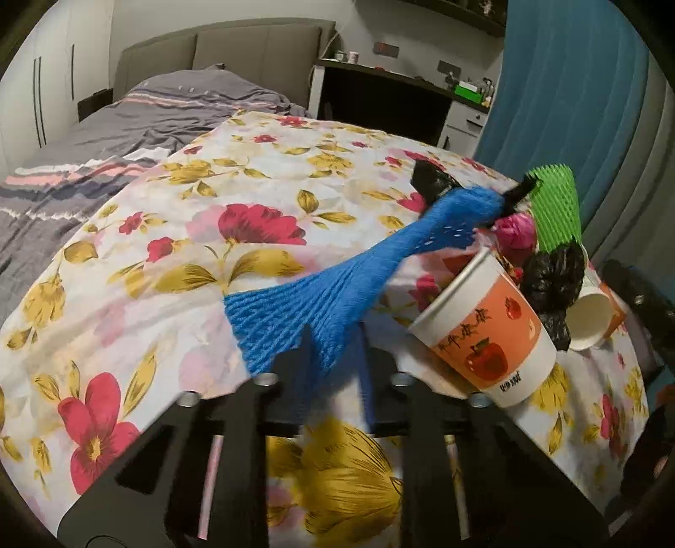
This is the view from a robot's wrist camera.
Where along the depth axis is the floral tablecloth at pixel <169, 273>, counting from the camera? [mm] 153 mm.
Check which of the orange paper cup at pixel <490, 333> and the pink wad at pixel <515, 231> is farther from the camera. The pink wad.
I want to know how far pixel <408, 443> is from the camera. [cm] 5.3 cm.
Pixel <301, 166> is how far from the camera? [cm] 30.9 cm.
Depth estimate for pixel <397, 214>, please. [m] 0.262 m.
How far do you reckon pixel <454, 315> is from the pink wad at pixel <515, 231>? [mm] 181 mm.
